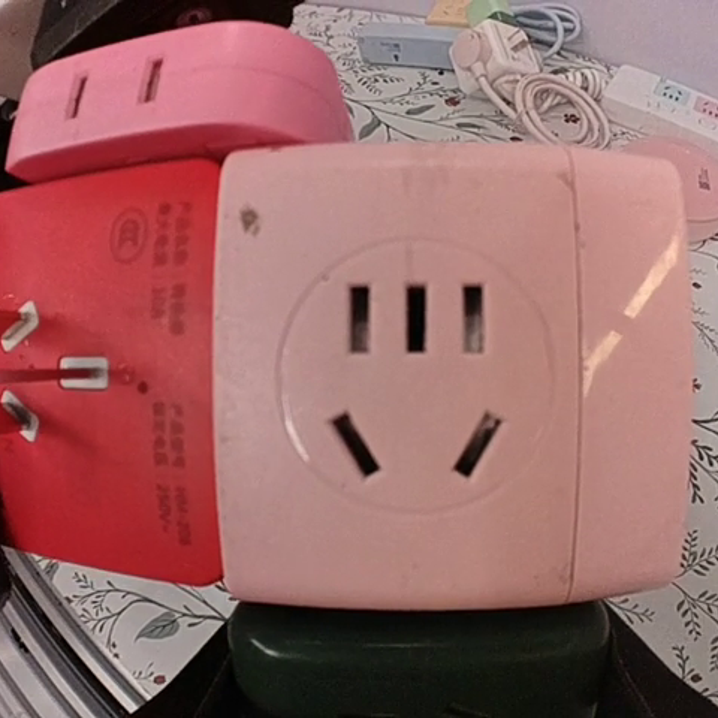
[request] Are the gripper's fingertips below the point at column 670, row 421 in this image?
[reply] yes
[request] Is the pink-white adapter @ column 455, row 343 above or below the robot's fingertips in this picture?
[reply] above
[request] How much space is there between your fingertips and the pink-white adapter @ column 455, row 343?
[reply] 6.5 cm
